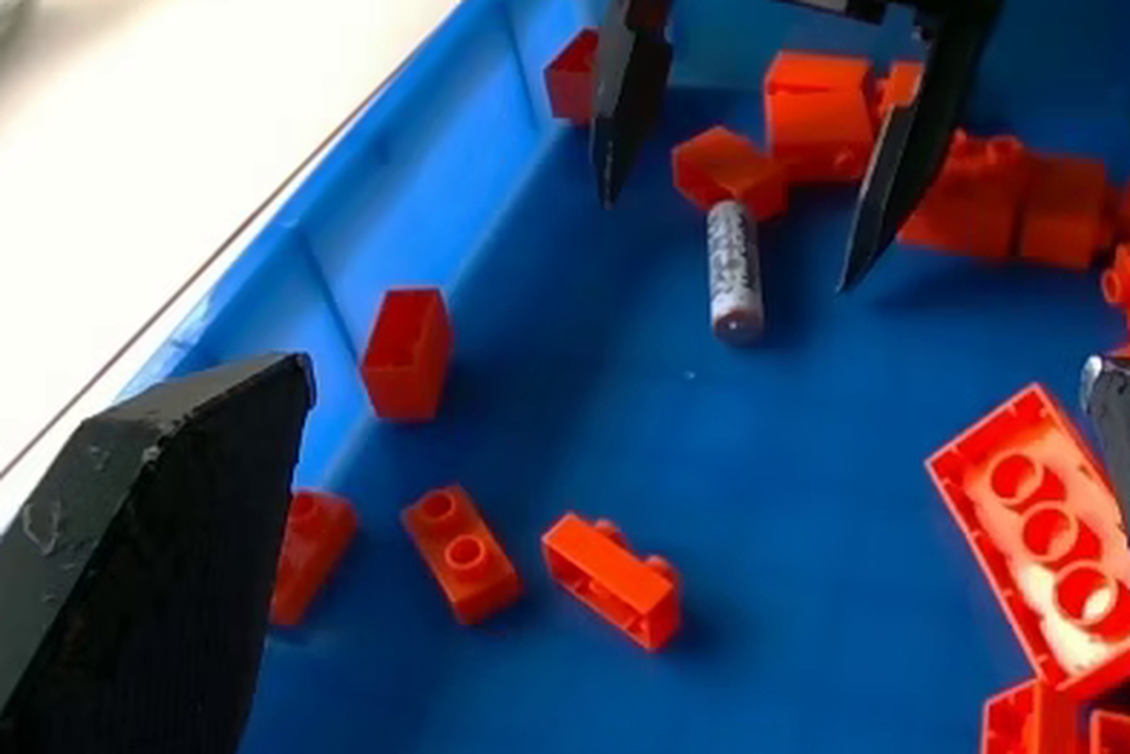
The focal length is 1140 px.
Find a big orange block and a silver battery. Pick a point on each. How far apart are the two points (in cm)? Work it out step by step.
Big orange block: at (634, 591), depth ≈ 22.5 cm
Silver battery: at (734, 286), depth ≈ 28.6 cm
Offset across the image ≈ 6.8 cm
Depth offset = 28.6 - 22.5 = 6.1 cm
Straight-line distance = √(offset across the image² + depth offset²) = √(6.8² + 6.1²) = 9.1 cm
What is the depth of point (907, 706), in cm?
21.3
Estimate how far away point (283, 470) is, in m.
0.09
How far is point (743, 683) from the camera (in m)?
0.22
